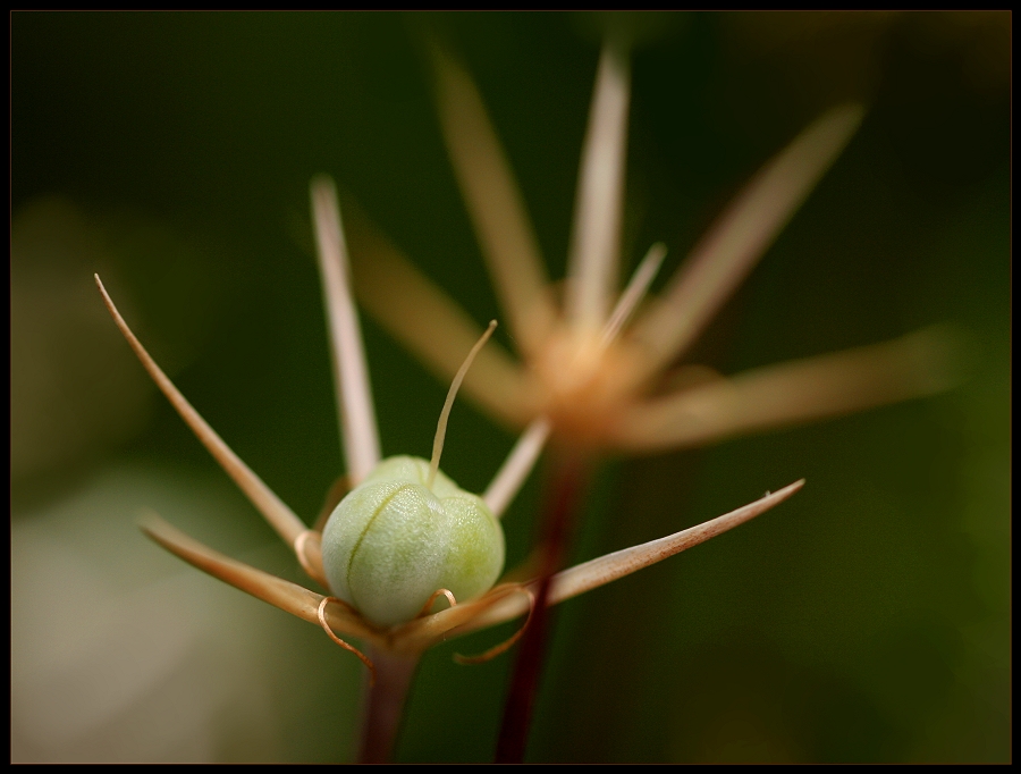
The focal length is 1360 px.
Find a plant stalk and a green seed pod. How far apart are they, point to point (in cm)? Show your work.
Plant stalk: pixel (541, 615), depth: about 5.4 cm
Green seed pod: pixel (408, 543), depth: about 5.2 cm
Difference across the image: about 0.6 cm
Depth difference = 5.4 - 5.2 = 0.2 cm
Straight-line distance = sqrt(difference across the image^2 + depth difference^2) = sqrt(0.6^2 + 0.2^2) = 0.6 cm
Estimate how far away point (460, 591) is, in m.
0.054
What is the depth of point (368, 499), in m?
0.053
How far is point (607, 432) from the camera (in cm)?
7.8
